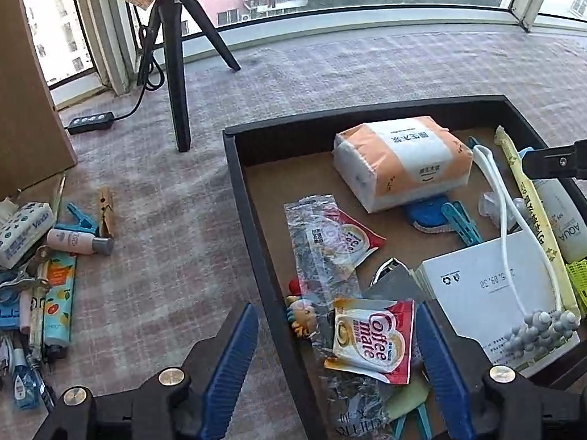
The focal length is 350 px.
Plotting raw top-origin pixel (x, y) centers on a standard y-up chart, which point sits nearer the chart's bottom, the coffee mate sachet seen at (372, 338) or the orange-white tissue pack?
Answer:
The orange-white tissue pack
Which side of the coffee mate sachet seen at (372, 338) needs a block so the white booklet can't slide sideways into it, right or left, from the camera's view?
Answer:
Right
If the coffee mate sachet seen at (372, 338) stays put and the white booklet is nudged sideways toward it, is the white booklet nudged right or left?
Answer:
Left
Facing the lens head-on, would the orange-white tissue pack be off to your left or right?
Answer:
Left
